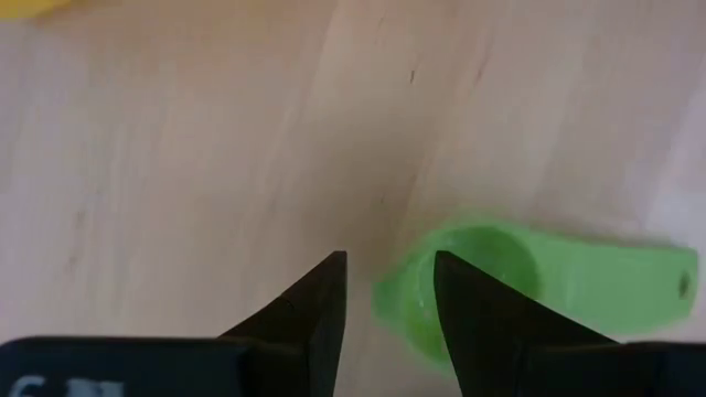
Counting only the direction the gripper points, the green measuring cup is ahead of the jaw tips by 3.1 cm.
Measured sideways from the fingers, the position of the green measuring cup is 9.9 cm right.
According to the wrist camera, the green measuring cup sits relative to the claw's center line at 2.9 cm down.
